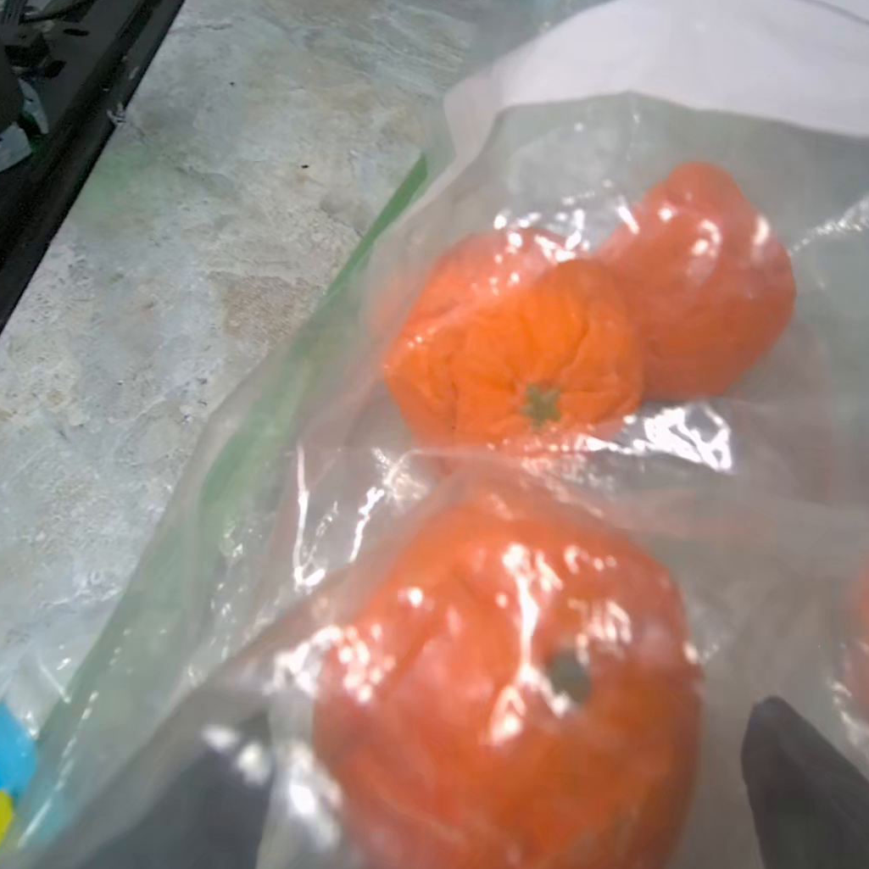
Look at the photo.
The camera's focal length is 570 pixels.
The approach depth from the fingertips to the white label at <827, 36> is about 77 mm.
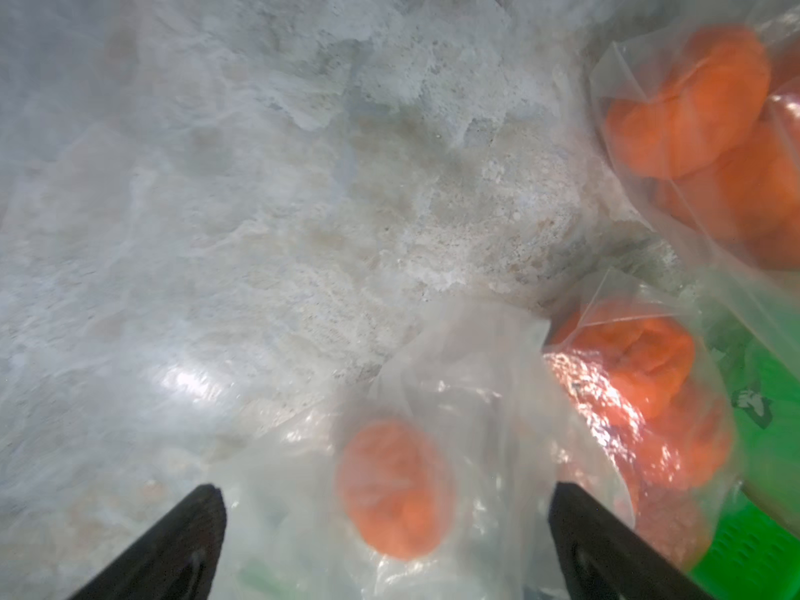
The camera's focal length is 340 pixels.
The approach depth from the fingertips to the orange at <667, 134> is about 127 mm.
